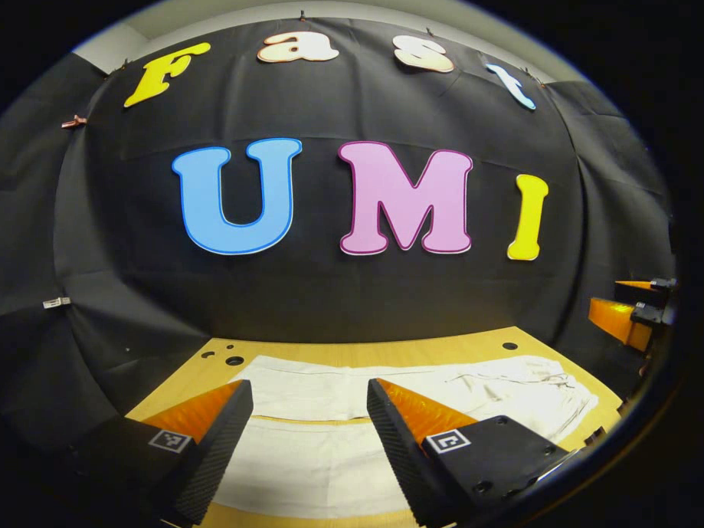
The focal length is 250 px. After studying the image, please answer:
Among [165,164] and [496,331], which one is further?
[496,331]

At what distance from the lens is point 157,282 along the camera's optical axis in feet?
1.733

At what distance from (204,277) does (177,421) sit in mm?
563

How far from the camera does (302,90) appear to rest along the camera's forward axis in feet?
1.418

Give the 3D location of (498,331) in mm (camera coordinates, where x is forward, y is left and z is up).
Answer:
(715, -520, -251)

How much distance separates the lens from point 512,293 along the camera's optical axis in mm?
661

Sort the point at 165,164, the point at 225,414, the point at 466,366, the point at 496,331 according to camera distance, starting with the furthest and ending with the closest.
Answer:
the point at 496,331 → the point at 466,366 → the point at 165,164 → the point at 225,414

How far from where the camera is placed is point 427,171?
52.0 cm

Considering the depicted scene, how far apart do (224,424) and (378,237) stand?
515mm

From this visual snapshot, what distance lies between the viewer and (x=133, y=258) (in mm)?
491

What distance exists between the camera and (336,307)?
2.017ft

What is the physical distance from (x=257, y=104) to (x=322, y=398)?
76.9 centimetres

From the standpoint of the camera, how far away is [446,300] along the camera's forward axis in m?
0.638

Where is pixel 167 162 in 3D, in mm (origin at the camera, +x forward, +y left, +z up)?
(433, 444, 301)

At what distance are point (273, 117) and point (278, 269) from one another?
41.5 cm

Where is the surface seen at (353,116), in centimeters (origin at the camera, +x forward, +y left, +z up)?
(46.9, -2.0, 38.1)

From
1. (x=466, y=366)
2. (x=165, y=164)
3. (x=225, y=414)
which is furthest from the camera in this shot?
(x=466, y=366)

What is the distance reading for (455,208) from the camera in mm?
553

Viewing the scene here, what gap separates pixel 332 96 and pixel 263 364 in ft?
2.563

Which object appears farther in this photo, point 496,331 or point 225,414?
point 496,331

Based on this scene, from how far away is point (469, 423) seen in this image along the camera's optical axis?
85mm

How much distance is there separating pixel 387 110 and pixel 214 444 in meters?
0.664

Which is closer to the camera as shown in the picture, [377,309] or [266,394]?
[266,394]
